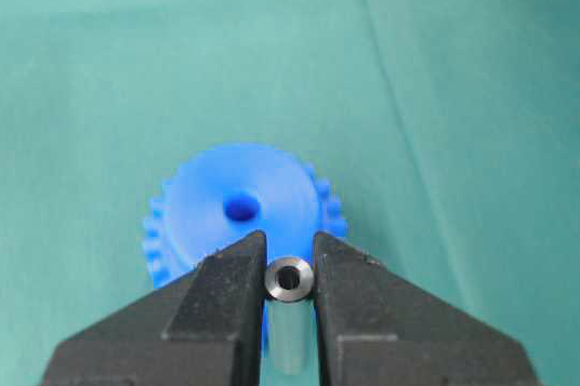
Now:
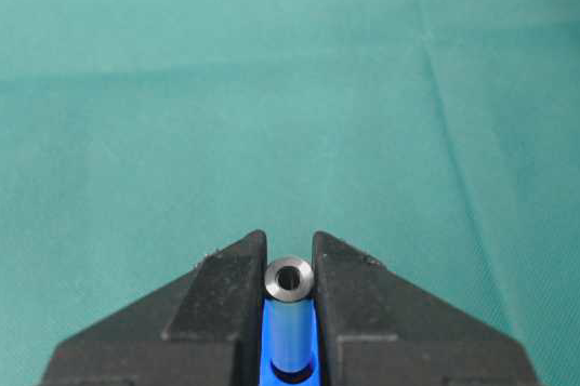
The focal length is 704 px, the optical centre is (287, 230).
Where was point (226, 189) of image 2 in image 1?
[189, 103]
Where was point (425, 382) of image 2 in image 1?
on the gripper
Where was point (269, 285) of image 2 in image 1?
moved
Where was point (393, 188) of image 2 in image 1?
[333, 97]
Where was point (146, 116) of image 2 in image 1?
[118, 47]
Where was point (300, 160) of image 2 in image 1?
[252, 78]
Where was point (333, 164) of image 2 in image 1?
[282, 80]
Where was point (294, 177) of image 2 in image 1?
[248, 92]
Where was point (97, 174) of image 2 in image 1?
[77, 95]
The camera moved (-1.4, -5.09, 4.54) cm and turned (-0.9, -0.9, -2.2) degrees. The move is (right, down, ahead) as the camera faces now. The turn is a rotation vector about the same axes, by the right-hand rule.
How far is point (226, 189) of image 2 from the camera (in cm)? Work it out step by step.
In image 1: (189, 103)
Lens distortion: small
Corrected for the turn = (189, 103) rotated by (0.9, 0.9, 2.2) degrees = (205, 88)
Parallax in y = 88 - 189 = -101 px
Pixels from centre = 88 - 230 = -142 px
Depth = (focal length * move down - pixels from centre * move ahead) / parallax = (704 * (-5.09) - (-142) * 4.54) / (-101) = (-3583.36 - (-644.68)) / (-101) = -2938.68 / (-101) = 29.1 cm
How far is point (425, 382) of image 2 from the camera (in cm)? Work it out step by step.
In image 1: it moves with the camera, so can't triangulate
Depth by eye ≈ 8.5 cm
